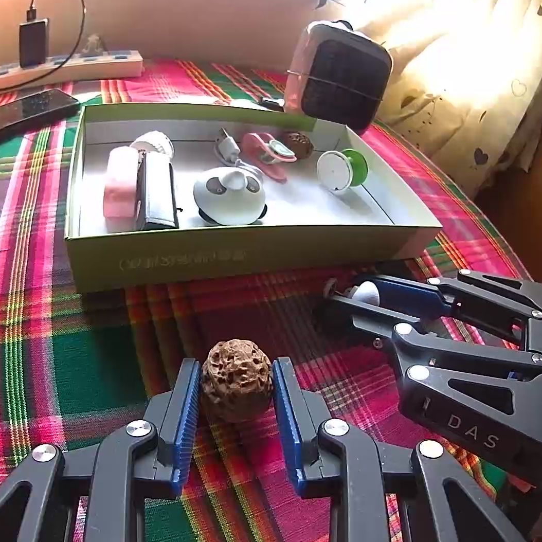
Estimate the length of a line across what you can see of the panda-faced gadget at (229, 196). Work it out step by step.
Physical size ≈ 4.4 cm
Edge pixels: (193, 196), (265, 196)
Apparent size = 265 − 193 = 72 px
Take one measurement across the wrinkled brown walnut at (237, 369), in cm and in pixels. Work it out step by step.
Physical size ≈ 3.2 cm
Edge pixels: (235, 423), (239, 338)
Apparent size = √((239 − 235)² + (423 − 338)²) = 85 px
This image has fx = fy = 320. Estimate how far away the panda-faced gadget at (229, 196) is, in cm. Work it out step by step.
Depth = focal length × physical size ÷ apparent size = 320 × 4.4 ÷ 72 = 19.6 cm
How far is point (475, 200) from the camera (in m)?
0.795
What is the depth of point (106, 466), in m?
0.062
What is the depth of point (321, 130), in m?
0.268
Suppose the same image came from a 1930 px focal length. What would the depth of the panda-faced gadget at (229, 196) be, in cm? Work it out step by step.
Depth = focal length × physical size ÷ apparent size = 1930 × 4.4 ÷ 72 = 117.9 cm
